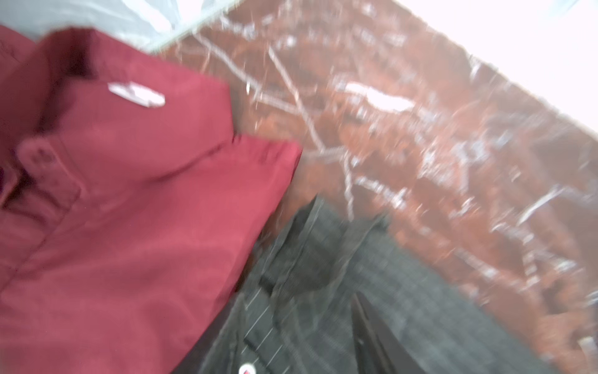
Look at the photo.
Distance from pixel (522, 144) to pixel (407, 149)? Report lengths in cm. Reply in plain English.
The distance of pixel (407, 149) from pixel (522, 144) is about 16.6 centimeters.
how far is it pixel (258, 88) to pixel (145, 81)
Report lengths in cm. Reply in plain English.
The actual distance between pixel (258, 88) and pixel (145, 81) is close to 10.4 centimeters.
Checking: how far is pixel (258, 88) from my camera right now? Report lengths in cm. Reply in plain English.
The camera is separated from pixel (258, 88) by 23.3 centimeters.
Give an estimate of the distance between pixel (282, 225) and pixel (120, 335). Report lengths in cm. Reply in plain English.
Between pixel (282, 225) and pixel (120, 335), the distance is 12.2 centimeters.
How far away from the viewer does pixel (120, 335) sit? Report lengths in cm. Reply in plain English.
In this image, the depth of pixel (120, 335) is roughly 12.4 centimeters.
